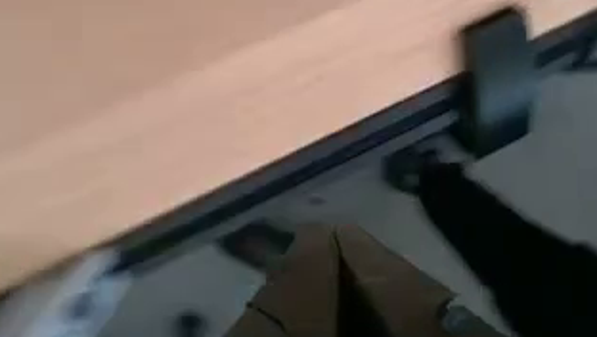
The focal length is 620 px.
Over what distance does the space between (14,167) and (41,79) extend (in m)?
0.035

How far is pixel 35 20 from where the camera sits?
189 mm

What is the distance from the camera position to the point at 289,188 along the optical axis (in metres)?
0.262

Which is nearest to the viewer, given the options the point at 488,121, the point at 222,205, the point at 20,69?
the point at 20,69

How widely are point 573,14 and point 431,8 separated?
0.079 m

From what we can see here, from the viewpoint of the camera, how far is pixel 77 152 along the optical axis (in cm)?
21.8

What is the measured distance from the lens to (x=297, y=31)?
0.230 metres

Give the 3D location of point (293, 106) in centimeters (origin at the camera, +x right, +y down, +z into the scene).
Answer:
(-0.2, -2.5, 24.7)

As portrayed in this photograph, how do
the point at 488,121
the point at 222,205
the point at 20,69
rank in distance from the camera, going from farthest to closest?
1. the point at 488,121
2. the point at 222,205
3. the point at 20,69

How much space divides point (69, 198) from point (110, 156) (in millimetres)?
22

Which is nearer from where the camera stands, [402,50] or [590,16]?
[402,50]

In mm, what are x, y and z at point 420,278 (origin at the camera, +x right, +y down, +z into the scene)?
(15, 14, 81)

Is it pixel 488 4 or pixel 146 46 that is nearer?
pixel 146 46

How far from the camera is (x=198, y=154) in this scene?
0.240 m

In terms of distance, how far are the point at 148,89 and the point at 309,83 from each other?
63 mm

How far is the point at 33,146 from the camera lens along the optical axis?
0.210m

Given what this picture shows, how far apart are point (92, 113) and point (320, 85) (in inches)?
3.47

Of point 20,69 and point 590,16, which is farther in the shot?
point 590,16

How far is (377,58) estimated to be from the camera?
0.824 feet

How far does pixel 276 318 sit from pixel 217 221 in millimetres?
189

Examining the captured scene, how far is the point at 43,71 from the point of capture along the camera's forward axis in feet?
0.650

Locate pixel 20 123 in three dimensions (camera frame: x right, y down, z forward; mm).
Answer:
(-94, -15, 204)

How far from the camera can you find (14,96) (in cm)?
19.8
